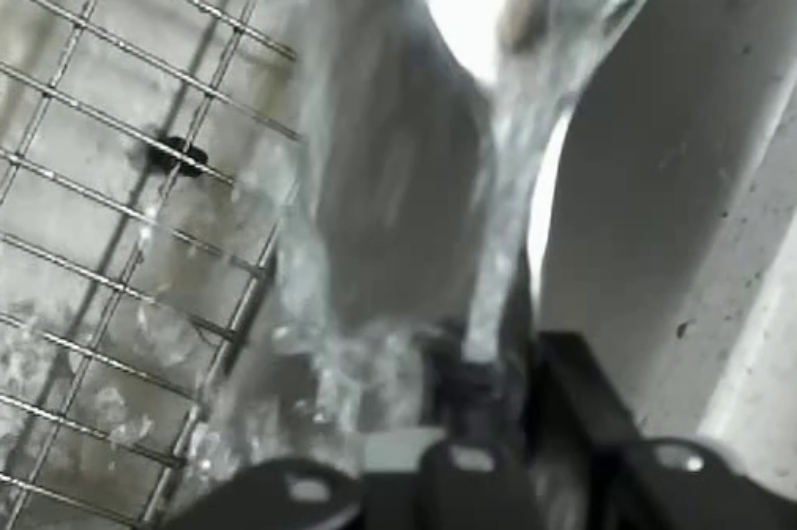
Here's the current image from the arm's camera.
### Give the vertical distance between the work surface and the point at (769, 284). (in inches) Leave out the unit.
0.0

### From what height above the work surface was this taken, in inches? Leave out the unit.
8.5

